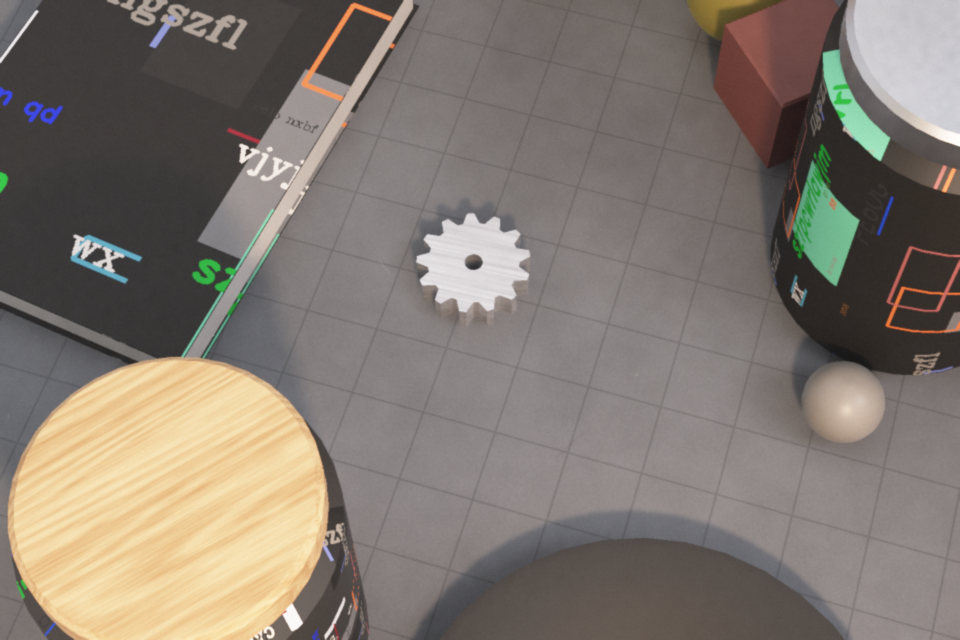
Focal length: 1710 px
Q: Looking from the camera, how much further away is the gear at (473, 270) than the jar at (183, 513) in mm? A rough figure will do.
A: I'd say 160 millimeters.
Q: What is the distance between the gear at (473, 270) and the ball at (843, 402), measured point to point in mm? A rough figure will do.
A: Estimated: 135 millimeters.
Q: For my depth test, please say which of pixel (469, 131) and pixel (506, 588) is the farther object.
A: The more distant is pixel (469, 131).
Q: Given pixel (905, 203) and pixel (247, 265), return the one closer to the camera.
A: That's pixel (905, 203).
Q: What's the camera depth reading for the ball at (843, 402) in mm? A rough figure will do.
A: About 559 millimeters from the camera.
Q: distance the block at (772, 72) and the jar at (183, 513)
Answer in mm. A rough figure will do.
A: Looks like 278 millimeters.
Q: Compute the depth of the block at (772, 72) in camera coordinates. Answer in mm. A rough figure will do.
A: 603 millimeters or so.
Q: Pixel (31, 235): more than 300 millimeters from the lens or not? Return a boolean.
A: True
